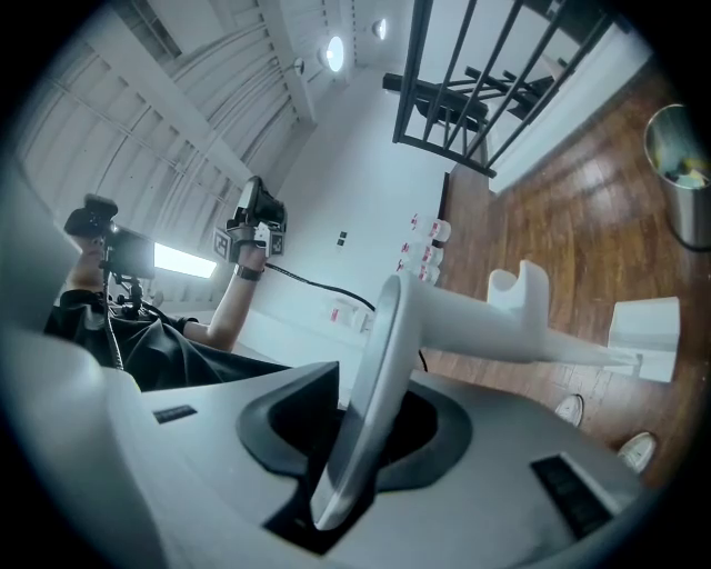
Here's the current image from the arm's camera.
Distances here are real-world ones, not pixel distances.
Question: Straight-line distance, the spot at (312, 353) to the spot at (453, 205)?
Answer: 9.0 feet.

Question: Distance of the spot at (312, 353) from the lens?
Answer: 6.9 feet.

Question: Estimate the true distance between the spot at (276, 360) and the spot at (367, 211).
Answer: 8.2 feet.

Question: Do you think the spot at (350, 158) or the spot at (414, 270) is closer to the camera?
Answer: The spot at (414, 270).

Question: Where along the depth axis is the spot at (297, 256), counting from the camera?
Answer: 7.7 feet.

